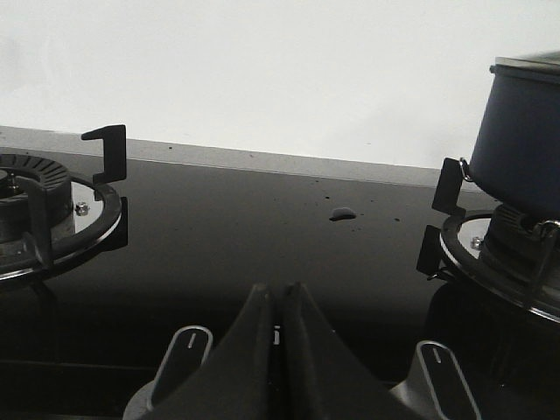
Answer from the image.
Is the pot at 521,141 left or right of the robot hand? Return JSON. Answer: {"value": "right"}
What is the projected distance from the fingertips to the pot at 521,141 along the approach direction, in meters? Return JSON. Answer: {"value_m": 0.17}
